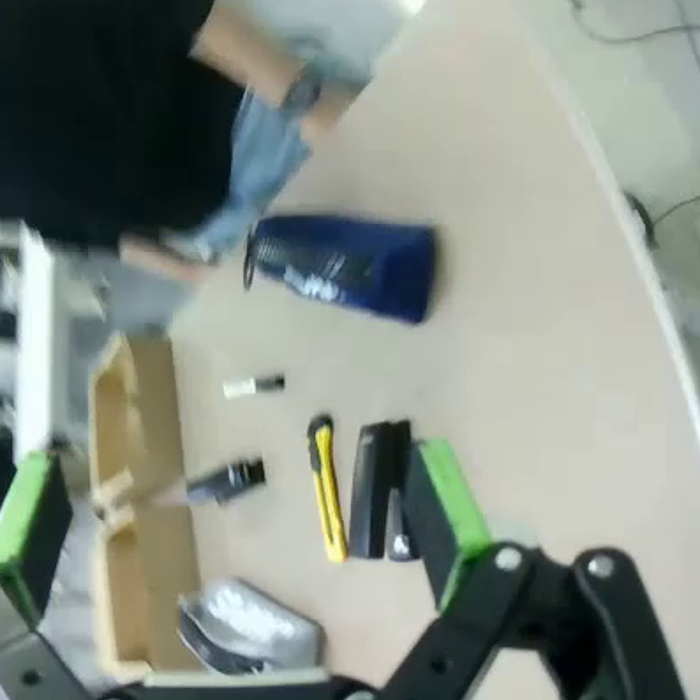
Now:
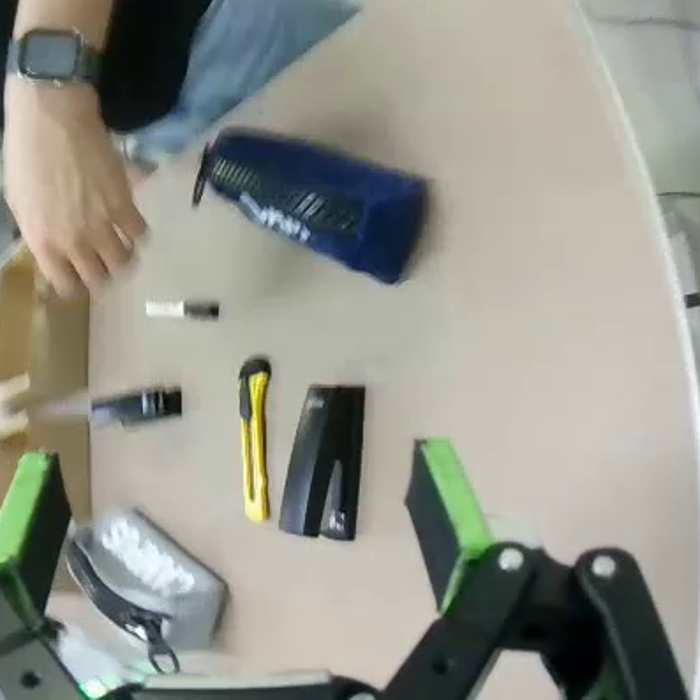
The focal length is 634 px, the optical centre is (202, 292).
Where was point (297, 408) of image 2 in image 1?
[353, 449]
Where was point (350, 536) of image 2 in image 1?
[414, 556]
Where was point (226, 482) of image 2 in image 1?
[309, 533]
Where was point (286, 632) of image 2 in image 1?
[374, 660]
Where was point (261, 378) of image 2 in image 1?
[325, 431]
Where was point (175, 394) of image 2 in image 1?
[257, 463]
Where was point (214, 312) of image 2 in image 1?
[280, 383]
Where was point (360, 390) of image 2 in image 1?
[405, 424]
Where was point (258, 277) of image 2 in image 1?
[313, 344]
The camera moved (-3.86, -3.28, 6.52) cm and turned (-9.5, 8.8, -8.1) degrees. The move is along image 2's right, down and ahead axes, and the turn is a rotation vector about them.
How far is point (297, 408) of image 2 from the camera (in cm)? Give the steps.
In image 1: (353, 449)
Lens distortion: too large to triangulate
Depth ~ 52.0 cm
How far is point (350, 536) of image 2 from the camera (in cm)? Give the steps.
In image 1: (414, 556)
Lens distortion: too large to triangulate
Depth ~ 44.0 cm
